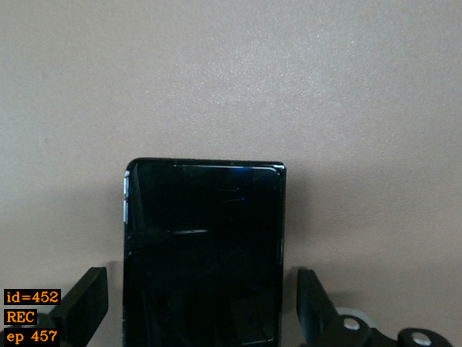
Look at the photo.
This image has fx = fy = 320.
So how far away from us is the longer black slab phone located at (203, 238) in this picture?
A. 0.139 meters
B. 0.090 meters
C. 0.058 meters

A

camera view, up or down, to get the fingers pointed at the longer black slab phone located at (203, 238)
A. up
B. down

A

